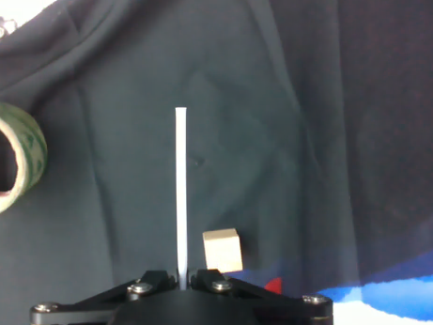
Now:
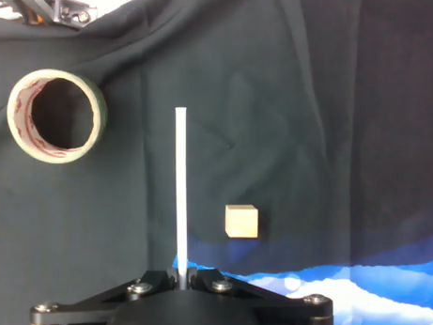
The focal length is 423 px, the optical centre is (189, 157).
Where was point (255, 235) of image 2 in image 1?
[239, 266]
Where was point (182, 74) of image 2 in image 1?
[129, 84]
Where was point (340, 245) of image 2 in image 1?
[344, 262]
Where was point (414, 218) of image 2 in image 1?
[432, 219]
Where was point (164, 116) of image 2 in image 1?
[115, 138]
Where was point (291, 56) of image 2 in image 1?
[258, 44]
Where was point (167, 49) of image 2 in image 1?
[106, 56]
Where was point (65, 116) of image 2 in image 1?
out of view
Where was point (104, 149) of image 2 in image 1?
[47, 188]
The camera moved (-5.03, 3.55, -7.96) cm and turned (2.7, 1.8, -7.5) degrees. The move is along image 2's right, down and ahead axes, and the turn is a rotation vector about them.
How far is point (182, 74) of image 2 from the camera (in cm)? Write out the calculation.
Same point in image 1: (129, 84)
Lens distortion: small
Without the rotation = (129, 84) rotated by (-2.7, -1.8, 7.5) degrees = (125, 96)
Disparity in x = 125 - 182 = -57 px
Pixels from centre = 125 - 189 = -64 px
Depth = (focal length * move right - pixels from centre * move ahead) / disparity = (423 * (-5.03) - (-64) * (-7.96)) / (-57) = (-2127.69 - 509.44) / (-57) = -2637.13 / (-57) = 46.3 cm
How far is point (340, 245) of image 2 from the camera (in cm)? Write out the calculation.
Same point in image 1: (344, 262)
Lens distortion: small
Without the rotation = (344, 262) rotated by (-2.7, -1.8, 7.5) degrees = (315, 301)
Disparity in y = 301 - 245 = 56 px
Pixels from centre = 301 - 157 = 144 px
Depth = (focal length * move down - pixels from centre * move ahead) / disparity = (423 * 3.55 - 144 * (-7.96)) / 56 = (1501.65 - (-1146.24)) / 56 = 2647.89 / 56 = 47.3 cm
